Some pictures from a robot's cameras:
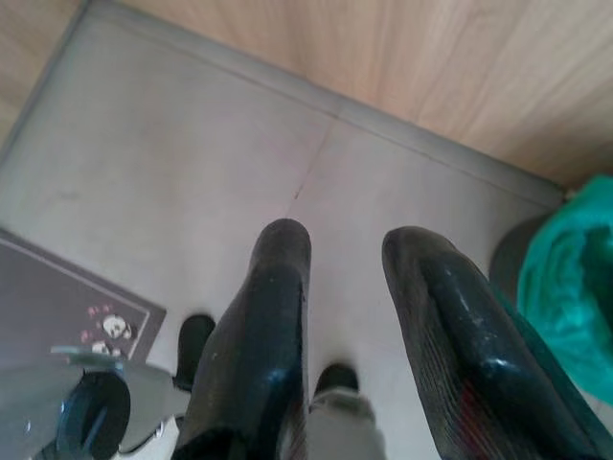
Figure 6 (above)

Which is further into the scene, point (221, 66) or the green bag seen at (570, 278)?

point (221, 66)

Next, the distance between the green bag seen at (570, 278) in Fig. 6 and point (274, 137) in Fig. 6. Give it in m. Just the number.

0.501

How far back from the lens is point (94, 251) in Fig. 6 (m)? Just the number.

0.702

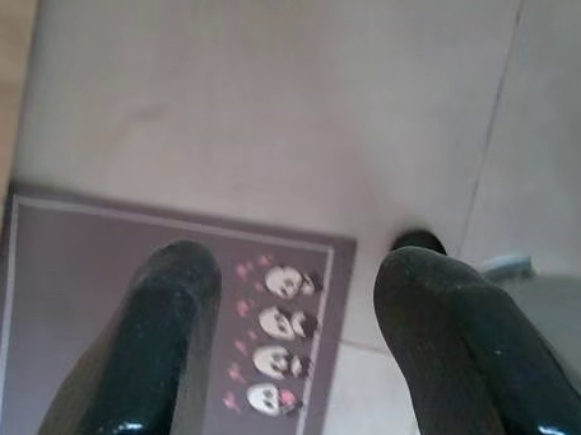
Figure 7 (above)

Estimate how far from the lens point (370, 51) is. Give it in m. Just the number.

0.609

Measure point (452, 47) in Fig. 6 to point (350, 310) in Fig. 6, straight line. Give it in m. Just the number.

0.417

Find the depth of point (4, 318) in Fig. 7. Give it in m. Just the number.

0.664

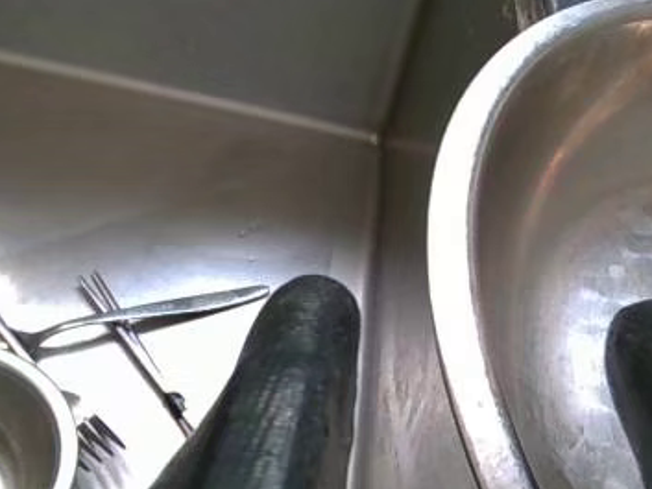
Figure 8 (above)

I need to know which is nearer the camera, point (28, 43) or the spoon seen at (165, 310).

spoon seen at (165, 310)

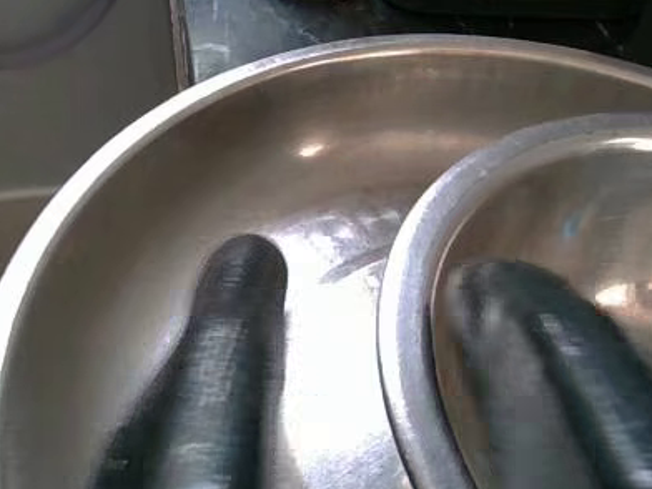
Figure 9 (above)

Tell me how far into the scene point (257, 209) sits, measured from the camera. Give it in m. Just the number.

0.167

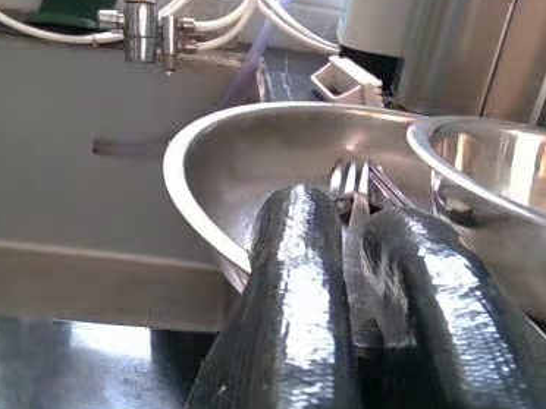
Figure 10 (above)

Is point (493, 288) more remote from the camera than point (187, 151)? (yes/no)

No.

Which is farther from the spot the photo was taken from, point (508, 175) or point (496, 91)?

point (496, 91)

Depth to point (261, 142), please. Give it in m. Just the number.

0.221

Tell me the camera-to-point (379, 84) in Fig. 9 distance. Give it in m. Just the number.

0.180

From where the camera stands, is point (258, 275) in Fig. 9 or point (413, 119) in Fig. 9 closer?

point (258, 275) in Fig. 9

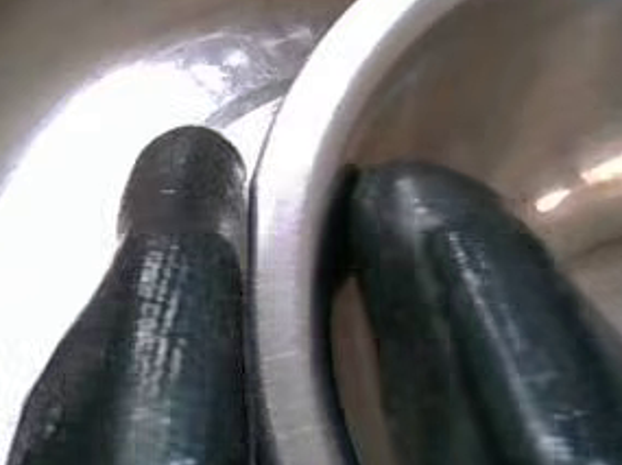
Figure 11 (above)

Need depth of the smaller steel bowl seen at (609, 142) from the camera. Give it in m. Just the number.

0.136

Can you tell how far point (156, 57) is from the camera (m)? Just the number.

0.157

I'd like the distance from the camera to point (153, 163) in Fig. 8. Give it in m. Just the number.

0.473

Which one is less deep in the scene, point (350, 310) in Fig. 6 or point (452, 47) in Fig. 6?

point (452, 47) in Fig. 6

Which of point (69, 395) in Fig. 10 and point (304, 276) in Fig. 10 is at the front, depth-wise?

point (304, 276) in Fig. 10

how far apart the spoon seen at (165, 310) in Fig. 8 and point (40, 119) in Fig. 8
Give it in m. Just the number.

0.163

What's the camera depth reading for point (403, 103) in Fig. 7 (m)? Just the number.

0.608

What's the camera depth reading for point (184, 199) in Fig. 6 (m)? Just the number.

0.702

